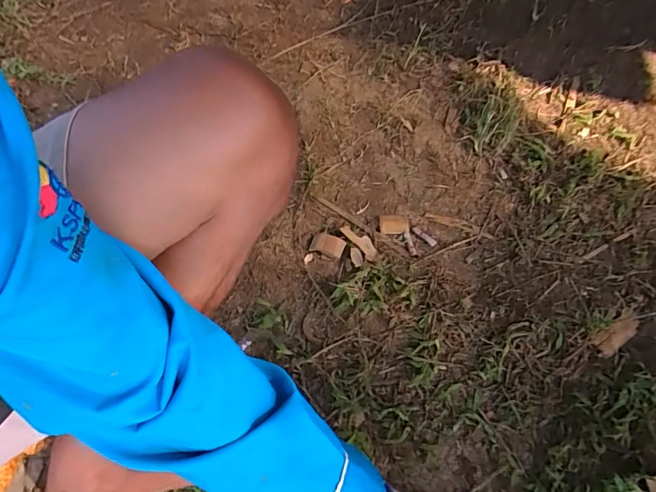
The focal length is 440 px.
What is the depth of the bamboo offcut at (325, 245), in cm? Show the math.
Endpoints: (311, 240), (344, 250)
Real size ≈ 5.0 cm
Size in the image = √((344 − 311)² + (250 − 240)²) = 34 px
Depth = focal length × real size ÷ size in the image = 440 × 5.0 ÷ 34 = 64.7 cm
